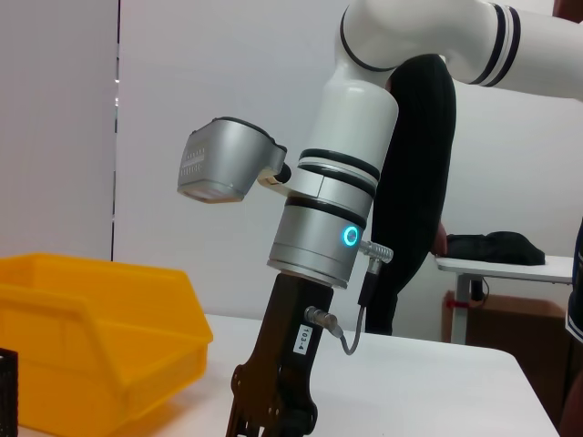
the surface at <485, 106>/the surface at <188, 34> farther from lens - the surface at <485, 106>
the surface at <188, 34> distance from the surface at <185, 126> - 13.5 centimetres
farther from viewpoint the surface at <319, 411> vs the surface at <464, 152> - the surface at <464, 152>
distance camera to the surface at <102, 112> - 82.4 centimetres
the surface at <185, 126> range from camera - 84.4 centimetres
Distance (the surface at <102, 112>, the surface at <464, 152>) - 226.5 centimetres
depth to the surface at <111, 266> - 56.6 centimetres
